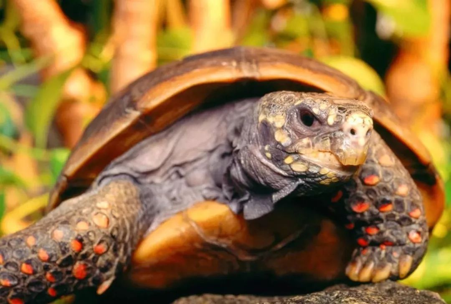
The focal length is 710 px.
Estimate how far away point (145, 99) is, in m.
0.385
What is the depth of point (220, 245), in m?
0.379
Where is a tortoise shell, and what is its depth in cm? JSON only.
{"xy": [224, 87], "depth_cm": 39.2}
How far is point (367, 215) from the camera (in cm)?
36.8
